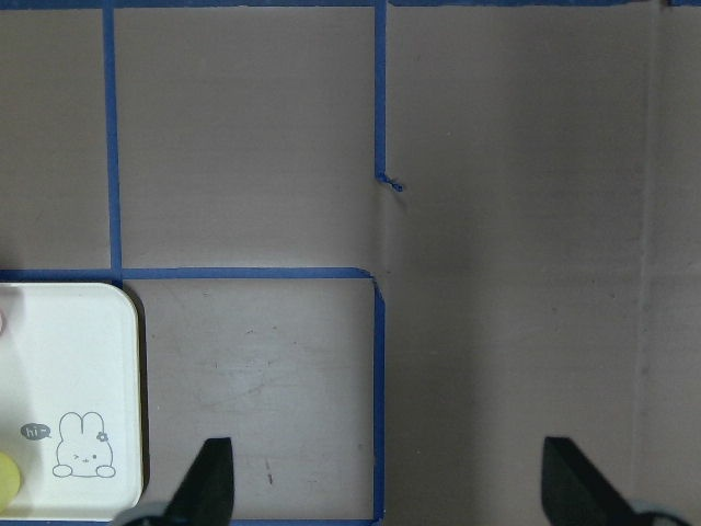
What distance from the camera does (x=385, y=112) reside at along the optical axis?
452mm

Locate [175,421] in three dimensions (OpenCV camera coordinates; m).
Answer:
(-0.168, 0.149, 0.473)

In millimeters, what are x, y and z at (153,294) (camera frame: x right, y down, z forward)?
(-184, 29, 464)

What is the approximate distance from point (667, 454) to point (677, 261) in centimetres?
18.3

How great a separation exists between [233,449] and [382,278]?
0.21m

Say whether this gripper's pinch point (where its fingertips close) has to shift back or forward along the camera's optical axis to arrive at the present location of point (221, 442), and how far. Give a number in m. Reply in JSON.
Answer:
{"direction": "back", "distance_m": 0.022}

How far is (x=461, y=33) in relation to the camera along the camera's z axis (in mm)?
448

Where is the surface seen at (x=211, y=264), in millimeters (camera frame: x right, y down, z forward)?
(-131, 2, 462)

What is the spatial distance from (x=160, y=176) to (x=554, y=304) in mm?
377

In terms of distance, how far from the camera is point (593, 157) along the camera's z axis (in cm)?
45.6

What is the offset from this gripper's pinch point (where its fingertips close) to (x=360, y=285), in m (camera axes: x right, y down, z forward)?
(-0.007, -0.037, 0.303)

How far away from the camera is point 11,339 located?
18.34 inches

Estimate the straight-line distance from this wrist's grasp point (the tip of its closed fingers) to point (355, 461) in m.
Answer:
0.34

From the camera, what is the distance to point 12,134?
45.5 centimetres

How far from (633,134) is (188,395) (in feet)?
1.54

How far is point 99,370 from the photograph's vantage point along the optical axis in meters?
0.47

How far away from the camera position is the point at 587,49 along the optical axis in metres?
0.45

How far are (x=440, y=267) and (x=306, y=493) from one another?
0.812ft

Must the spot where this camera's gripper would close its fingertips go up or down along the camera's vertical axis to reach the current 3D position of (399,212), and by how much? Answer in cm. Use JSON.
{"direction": "up", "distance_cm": 10.4}

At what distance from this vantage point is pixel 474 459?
47.6 centimetres

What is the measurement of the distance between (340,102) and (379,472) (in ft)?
1.13

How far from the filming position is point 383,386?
47.0 cm
